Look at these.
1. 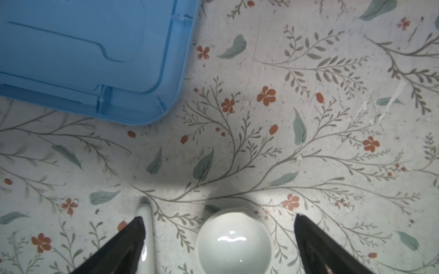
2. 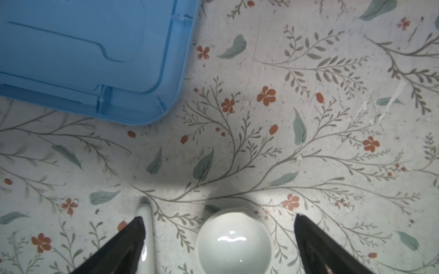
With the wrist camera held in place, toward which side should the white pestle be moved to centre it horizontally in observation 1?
Right.

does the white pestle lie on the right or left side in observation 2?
Left.

